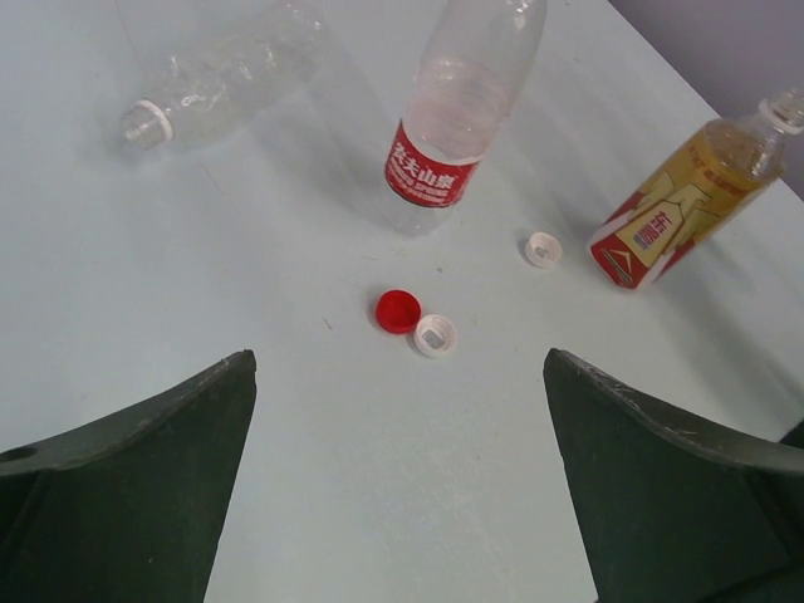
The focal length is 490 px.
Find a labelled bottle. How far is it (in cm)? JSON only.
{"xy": [730, 160], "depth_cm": 33.7}
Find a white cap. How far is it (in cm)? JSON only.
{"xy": [436, 333], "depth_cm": 36.6}
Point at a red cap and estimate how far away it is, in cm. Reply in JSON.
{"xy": [397, 310], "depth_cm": 35.9}
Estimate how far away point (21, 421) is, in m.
0.26
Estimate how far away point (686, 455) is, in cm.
7.6
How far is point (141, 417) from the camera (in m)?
0.10
